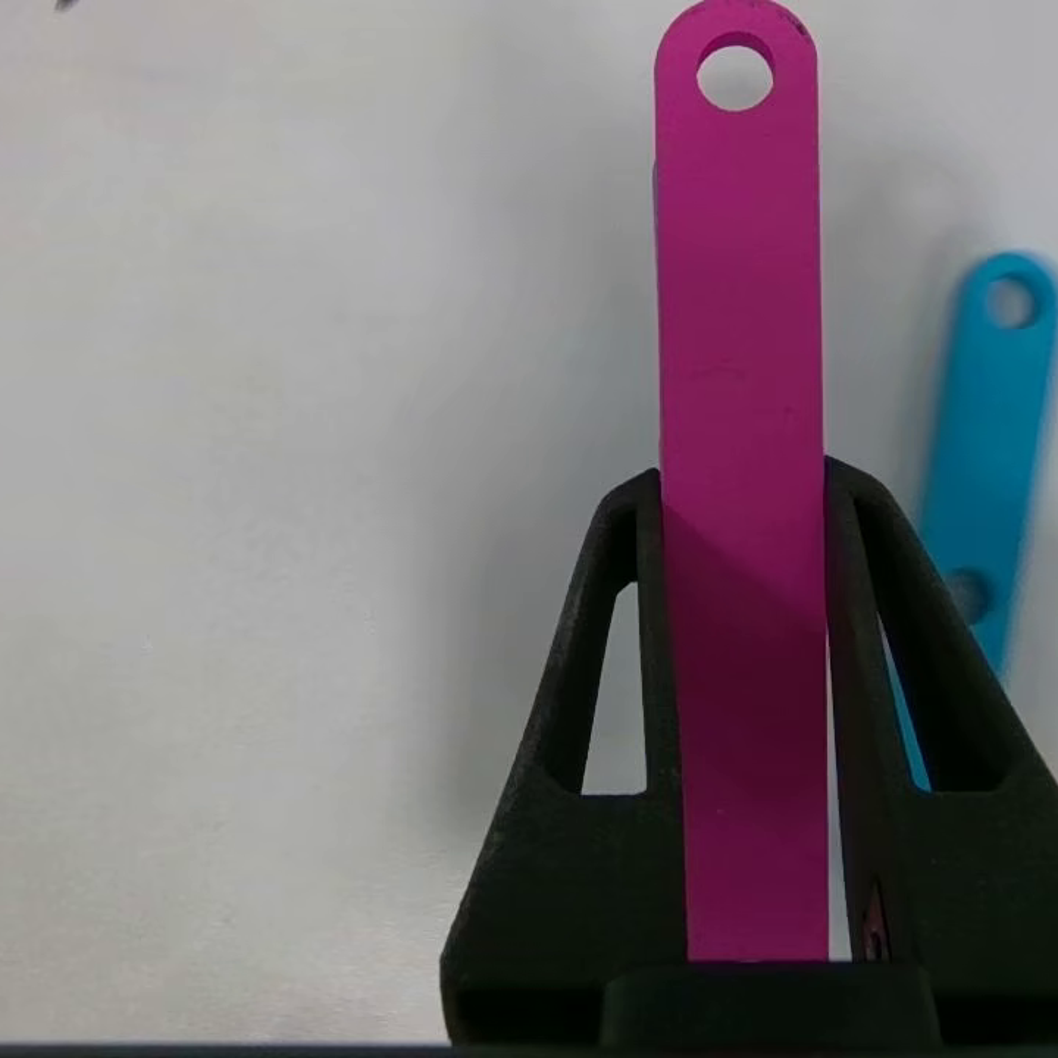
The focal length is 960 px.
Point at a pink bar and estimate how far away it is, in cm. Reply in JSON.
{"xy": [738, 440], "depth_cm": 12.2}
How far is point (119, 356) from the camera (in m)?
0.160
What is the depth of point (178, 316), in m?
0.162
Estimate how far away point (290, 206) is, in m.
0.165
